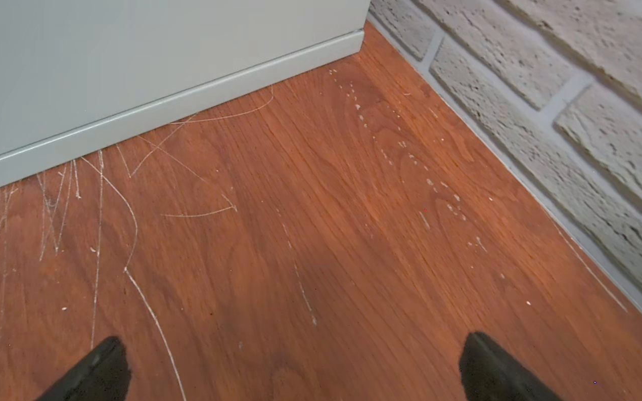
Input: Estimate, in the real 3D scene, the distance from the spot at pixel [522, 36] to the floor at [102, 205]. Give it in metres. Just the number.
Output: 0.316
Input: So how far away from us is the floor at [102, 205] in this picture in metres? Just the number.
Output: 0.195
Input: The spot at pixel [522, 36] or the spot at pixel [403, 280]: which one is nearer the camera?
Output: spot at pixel [403, 280]
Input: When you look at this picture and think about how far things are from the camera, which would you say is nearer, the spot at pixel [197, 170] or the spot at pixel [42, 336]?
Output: spot at pixel [42, 336]
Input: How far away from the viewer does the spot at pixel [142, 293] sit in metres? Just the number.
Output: 0.178
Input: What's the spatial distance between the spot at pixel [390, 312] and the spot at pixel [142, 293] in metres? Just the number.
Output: 0.132
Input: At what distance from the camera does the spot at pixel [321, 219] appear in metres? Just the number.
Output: 0.216
